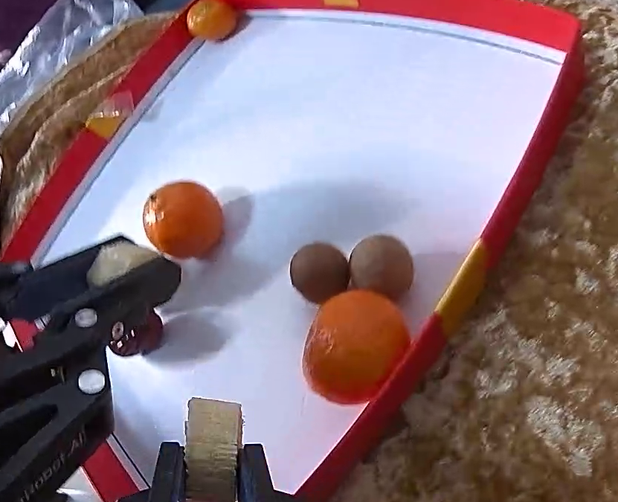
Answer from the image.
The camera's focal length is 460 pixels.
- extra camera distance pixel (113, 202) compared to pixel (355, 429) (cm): 14.8
